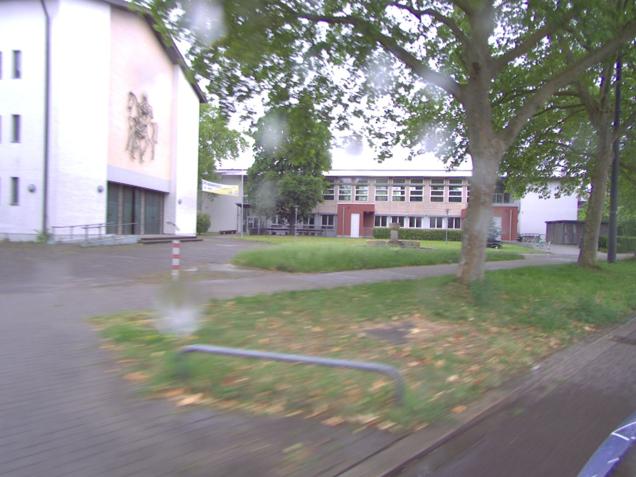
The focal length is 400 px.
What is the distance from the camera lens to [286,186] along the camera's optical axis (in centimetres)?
4370

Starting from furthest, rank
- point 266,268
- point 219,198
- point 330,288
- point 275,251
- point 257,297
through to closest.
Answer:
point 219,198, point 275,251, point 266,268, point 330,288, point 257,297

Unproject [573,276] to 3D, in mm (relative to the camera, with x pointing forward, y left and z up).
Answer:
(12555, -7773, -1113)

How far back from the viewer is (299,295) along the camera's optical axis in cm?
749

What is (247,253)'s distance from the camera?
1383 centimetres

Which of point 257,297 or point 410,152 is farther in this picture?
point 410,152

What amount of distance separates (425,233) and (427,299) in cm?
3676

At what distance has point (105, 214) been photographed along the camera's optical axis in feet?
73.6

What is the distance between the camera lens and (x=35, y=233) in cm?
1898

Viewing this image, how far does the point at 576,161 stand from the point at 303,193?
80.0 ft

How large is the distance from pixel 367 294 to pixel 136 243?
17.8 metres

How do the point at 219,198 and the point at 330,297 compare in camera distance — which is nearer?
the point at 330,297

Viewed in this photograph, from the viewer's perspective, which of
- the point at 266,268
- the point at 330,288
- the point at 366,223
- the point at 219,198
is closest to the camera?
the point at 330,288

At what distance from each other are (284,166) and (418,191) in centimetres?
2655

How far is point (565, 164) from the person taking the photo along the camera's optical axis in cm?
2920

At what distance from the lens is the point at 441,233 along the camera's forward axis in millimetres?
43194

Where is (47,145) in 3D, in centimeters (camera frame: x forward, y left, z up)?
(1876, 1300, 431)

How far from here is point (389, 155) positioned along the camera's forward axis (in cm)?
1589

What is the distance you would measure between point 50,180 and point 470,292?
1944cm

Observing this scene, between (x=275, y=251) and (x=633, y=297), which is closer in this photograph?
(x=633, y=297)

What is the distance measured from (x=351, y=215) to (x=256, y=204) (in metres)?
11.2

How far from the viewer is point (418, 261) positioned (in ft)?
52.0

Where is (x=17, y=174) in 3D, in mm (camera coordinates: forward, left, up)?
(19027, 14685, 2986)
